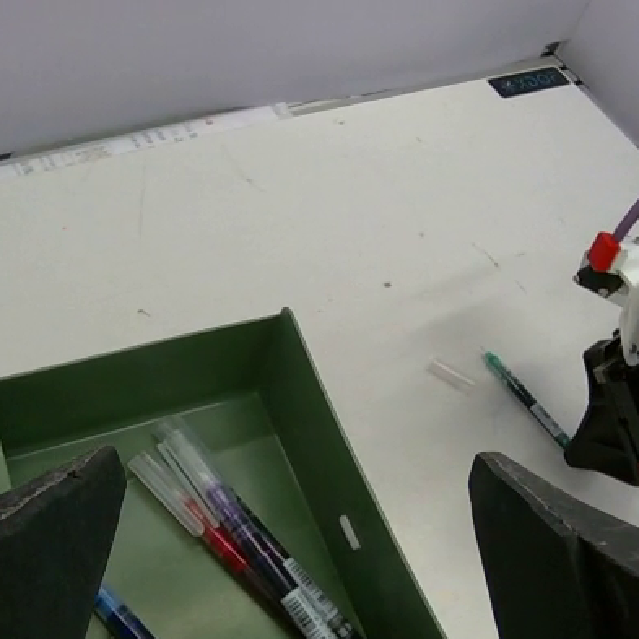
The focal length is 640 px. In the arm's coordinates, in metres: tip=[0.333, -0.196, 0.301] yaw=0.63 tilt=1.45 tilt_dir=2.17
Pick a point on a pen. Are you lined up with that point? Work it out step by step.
Pen: pixel (121, 621)
Going straight down, the gripper lands at: (239, 607)
Offset right in the picture ≈ -0.046 m
Offset up in the picture ≈ -0.010 m
Picture right, in the arm's axes = (cos(yaw), sin(yaw)) = (cos(0.63), sin(0.63)) = (0.808, 0.589)
Picture up, in the arm's axes = (-sin(yaw), cos(yaw)) = (-0.589, 0.808)
Move = offset right × picture right + offset up × picture up = -0.046 × (0.808, 0.589) + (-0.010) × (-0.589, 0.808) = (-0.031, -0.035) m
Target = tip + move = (0.333, -0.196) + (-0.031, -0.035) = (0.302, -0.231) m
Length of the move = √((-0.031)² + (-0.035)²) = 0.047 m
Lined up (within 0.02 m)? 0.047 ≥ 0.02, so no
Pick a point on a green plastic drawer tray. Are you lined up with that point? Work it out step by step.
Green plastic drawer tray: pixel (243, 379)
Going straight down, the gripper lands at: (239, 607)
Offset right in the picture ≈ -0.007 m
Offset up in the picture ≈ 0.101 m
Picture right, in the arm's axes = (cos(yaw), sin(yaw)) = (cos(0.63), sin(0.63)) = (0.808, 0.589)
Picture up, in the arm's axes = (-sin(yaw), cos(yaw)) = (-0.589, 0.808)
Move = offset right × picture right + offset up × picture up = -0.007 × (0.808, 0.589) + 0.101 × (-0.589, 0.808) = (-0.065, 0.077) m
Target = tip + move = (0.333, -0.196) + (-0.065, 0.077) = (0.268, -0.119) m
Length of the move = √((-0.065)² + 0.077²) = 0.101 m
Lined up (within 0.02 m)? 0.101 ≥ 0.02, so no
